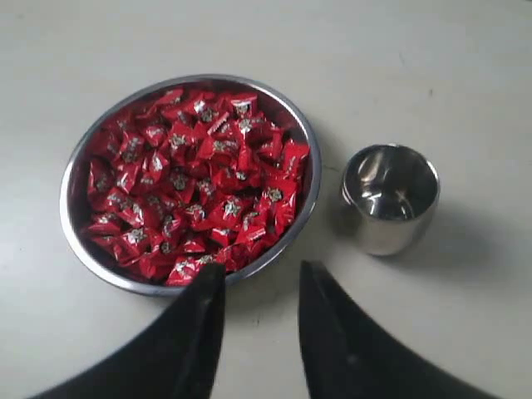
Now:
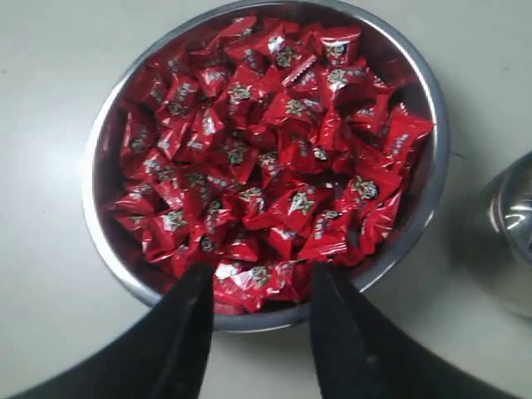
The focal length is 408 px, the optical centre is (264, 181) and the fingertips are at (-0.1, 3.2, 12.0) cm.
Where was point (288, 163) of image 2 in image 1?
[219, 182]
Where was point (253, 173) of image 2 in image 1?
[193, 196]
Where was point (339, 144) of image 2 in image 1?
[252, 166]
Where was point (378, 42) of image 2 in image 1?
[270, 101]
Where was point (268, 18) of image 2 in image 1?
[191, 90]
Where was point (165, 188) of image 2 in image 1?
[127, 214]
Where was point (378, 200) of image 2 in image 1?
[283, 200]
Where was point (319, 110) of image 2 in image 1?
[236, 148]
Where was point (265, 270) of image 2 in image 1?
[211, 257]
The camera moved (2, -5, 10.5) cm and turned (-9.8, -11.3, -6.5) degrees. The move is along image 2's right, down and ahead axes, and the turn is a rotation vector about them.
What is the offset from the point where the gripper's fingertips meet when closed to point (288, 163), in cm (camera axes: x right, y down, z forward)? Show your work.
Same point in image 1: (219, 182)
Lens distortion: small
Without the rotation = (219, 182) rotated by (9.8, 11.3, 6.5) degrees = (304, 111)
Disparity in y = 111 - 163 = -52 px
Pixels from centre = 111 - 181 = -70 px
Depth = (focal length · move down - pixels from centre · move ahead) / disparity = (408 · (-5) - (-70) · 10.5) / (-52) = (-2040 - (-735)) / (-52) = -1305 / (-52) = 25.1 cm
Right of the camera = (x - centre x) · depth / focal length = (288 - 264) · 25.1 / 408 = 1.5 cm
Down from the camera = (y - centre y) · depth / focal length = (163 - 181) · 25.1 / 408 = -1.1 cm
From the fingertips = (right, down, depth) - fingertips = (1.5, -1.1, 25.1) - (-0.1, 3.2, 12.0) = (1.6, -4.3, 13.1) cm
Between the fingers? no
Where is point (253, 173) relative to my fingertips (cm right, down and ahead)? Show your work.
Same point in image 1: (193, 196)
Lens distortion: small
Without the rotation = (193, 196) rotated by (9.8, 11.3, 6.5) degrees = (277, 123)
Disparity in y = 123 - 173 = -50 px
Pixels from centre = 123 - 181 = -58 px
Depth = (focal length · move down - pixels from centre · move ahead) / disparity = (408 · (-5) - (-58) · 10.5) / (-50) = (-2040 - (-609)) / (-50) = -1431 / (-50) = 28.6 cm
Right of the camera = (x - centre x) · depth / focal length = (253 - 264) · 28.6 / 408 = -0.8 cm
Down from the camera = (y - centre y) · depth / focal length = (173 - 181) · 28.6 / 408 = -0.6 cm
From the fingertips = (right, down, depth) - fingertips = (-0.8, -0.6, 28.6) - (-0.1, 3.2, 12.0) = (-0.7, -3.8, 16.6) cm
Between the fingers? no
